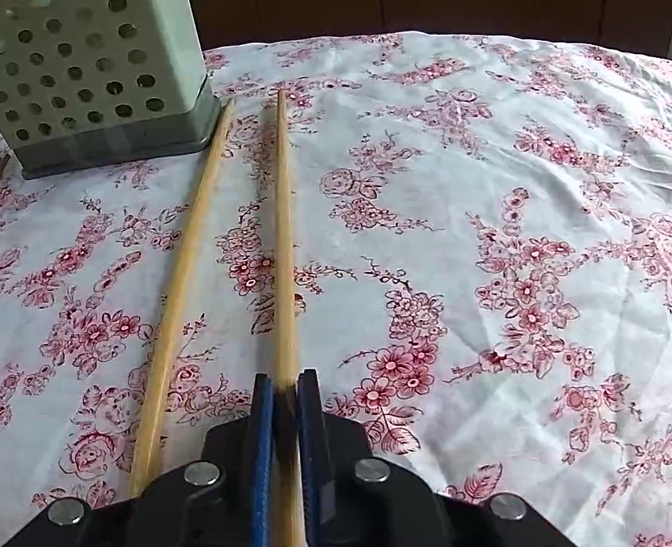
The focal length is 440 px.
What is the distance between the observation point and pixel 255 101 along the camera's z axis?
9.78 inches

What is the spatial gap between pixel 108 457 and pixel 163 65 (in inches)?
6.74

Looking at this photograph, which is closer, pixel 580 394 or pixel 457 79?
pixel 580 394

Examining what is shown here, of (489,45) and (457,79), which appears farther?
(489,45)

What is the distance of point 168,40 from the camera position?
17.3 centimetres

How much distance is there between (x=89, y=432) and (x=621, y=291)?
201 millimetres

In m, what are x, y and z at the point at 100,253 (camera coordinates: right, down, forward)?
(-0.104, -0.009, 0.176)

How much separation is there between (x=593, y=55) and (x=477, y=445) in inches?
13.62

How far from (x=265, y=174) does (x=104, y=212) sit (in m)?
0.082

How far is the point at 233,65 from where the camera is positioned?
0.933ft

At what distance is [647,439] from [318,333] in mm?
120

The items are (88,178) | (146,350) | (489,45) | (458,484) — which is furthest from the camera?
(489,45)

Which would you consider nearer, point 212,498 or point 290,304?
point 212,498

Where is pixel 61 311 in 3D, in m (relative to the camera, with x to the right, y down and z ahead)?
(-0.112, 0.016, 0.156)

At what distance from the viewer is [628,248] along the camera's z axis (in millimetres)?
162

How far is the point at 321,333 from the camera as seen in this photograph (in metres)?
0.146

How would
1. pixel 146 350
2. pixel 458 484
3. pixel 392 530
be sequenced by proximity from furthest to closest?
pixel 146 350 > pixel 458 484 > pixel 392 530

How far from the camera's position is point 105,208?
19.6cm

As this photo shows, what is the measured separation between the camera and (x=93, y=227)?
0.615 ft

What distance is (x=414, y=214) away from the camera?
0.593 feet

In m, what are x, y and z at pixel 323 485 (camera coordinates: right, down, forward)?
(-0.002, 0.040, 0.077)

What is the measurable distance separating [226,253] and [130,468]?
90 millimetres

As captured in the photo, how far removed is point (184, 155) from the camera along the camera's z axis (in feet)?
0.722
